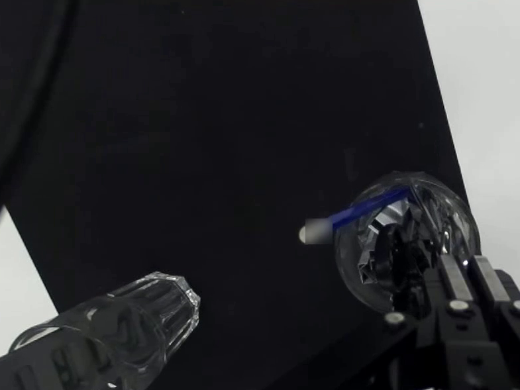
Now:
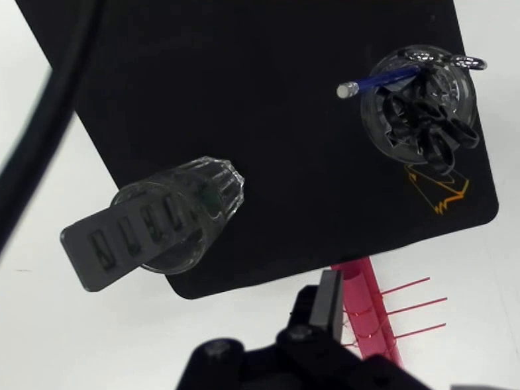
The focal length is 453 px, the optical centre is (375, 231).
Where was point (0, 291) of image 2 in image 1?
out of view
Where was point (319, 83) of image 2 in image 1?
[290, 193]
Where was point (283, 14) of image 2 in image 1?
[250, 118]
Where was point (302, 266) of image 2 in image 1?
out of view
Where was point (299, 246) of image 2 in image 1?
[263, 377]
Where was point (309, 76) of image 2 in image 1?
[279, 185]
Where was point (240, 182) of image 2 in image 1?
[195, 302]
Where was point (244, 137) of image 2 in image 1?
[202, 250]
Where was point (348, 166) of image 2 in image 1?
[322, 286]
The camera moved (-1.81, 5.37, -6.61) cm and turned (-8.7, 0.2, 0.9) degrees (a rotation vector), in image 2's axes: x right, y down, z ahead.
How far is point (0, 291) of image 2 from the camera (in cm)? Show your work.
In image 1: out of view, so can't triangulate
Depth by eye ≈ 54.3 cm
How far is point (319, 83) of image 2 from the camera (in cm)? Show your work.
In image 1: (290, 193)
Lens distortion: small
With the camera's turn undone = (290, 193) rotated by (8.7, -0.2, -0.9) degrees = (285, 124)
Parallax in y = 124 − 83 = 41 px
Pixels from centre = 124 − 231 = -107 px
Depth = (focal length × move down − pixels from centre × move ahead) ÷ parallax = (453 × 5.37 − (-107) × (-6.61)) ÷ 41 = (2432.61 − 707.27) ÷ 41 = 1725.34 ÷ 41 = 42.1 cm
